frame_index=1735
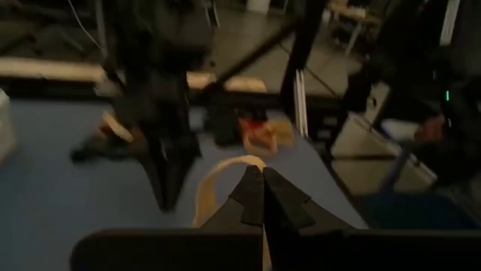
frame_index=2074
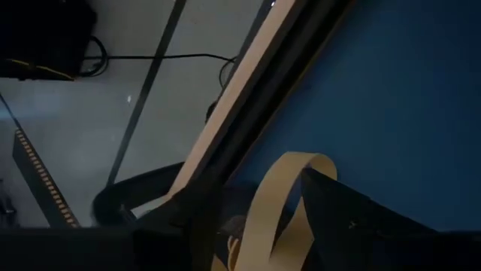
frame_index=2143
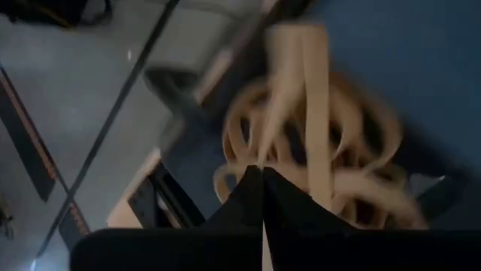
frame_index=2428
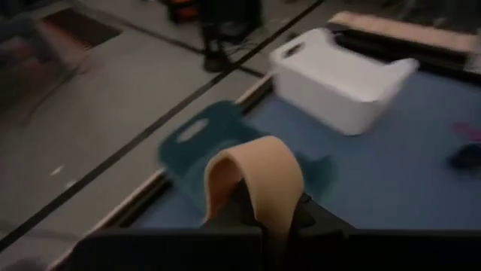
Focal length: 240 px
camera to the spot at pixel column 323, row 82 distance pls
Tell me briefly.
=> Close to 36 cm.
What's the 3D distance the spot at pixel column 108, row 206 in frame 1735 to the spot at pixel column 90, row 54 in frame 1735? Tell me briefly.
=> About 280 cm, straight-line.
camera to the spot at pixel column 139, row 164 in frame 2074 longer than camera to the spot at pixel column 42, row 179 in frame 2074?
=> No
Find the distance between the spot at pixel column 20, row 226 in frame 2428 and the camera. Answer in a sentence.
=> I'd say 131 cm.
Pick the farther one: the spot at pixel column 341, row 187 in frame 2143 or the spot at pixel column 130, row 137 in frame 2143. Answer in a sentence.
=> The spot at pixel column 130, row 137 in frame 2143 is the more distant one.
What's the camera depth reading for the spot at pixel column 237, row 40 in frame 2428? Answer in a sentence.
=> The camera is 234 cm from the spot at pixel column 237, row 40 in frame 2428.
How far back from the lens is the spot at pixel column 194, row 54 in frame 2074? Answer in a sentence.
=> That's 130 cm.
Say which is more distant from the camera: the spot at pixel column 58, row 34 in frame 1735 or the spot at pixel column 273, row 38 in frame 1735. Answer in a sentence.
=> I'd go with the spot at pixel column 58, row 34 in frame 1735.
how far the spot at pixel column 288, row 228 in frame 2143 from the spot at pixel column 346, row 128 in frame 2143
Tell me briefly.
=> Roughly 12 cm.
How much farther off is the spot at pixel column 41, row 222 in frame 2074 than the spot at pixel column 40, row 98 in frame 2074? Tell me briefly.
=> By about 42 cm.
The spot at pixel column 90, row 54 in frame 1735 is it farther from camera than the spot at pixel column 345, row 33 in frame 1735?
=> No
